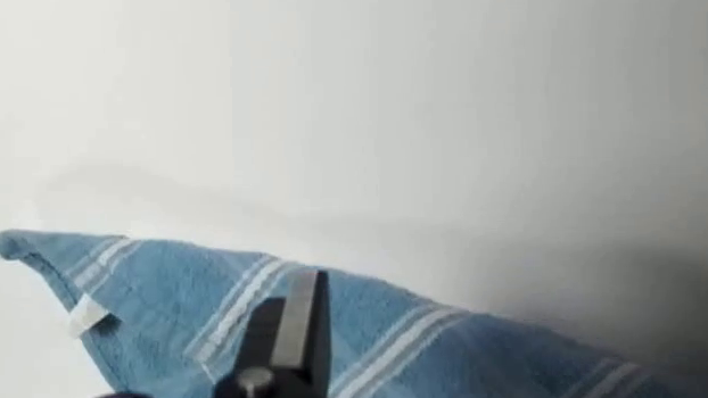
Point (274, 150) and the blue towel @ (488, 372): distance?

Around 11.8 cm

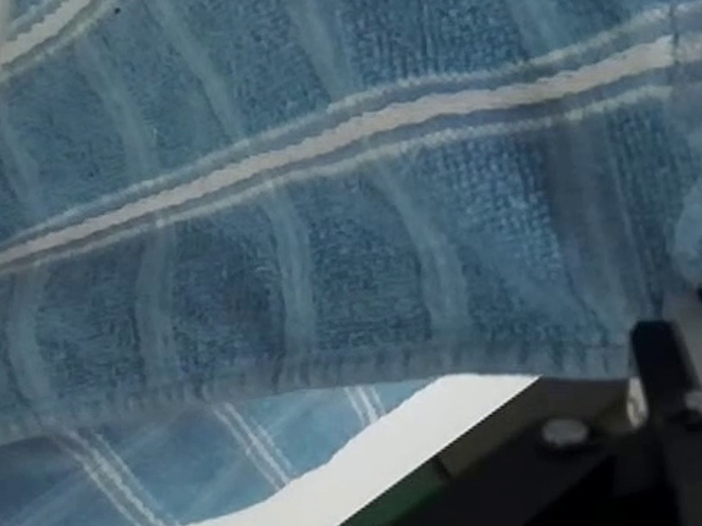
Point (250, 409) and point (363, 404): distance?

Around 7.4 cm

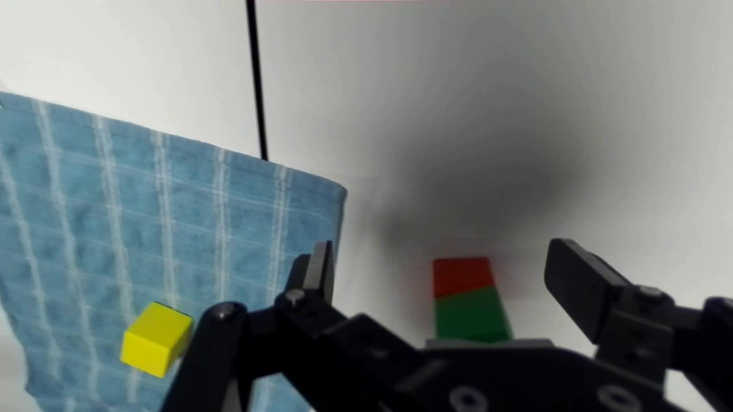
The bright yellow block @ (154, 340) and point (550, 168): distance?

Around 41.2 cm

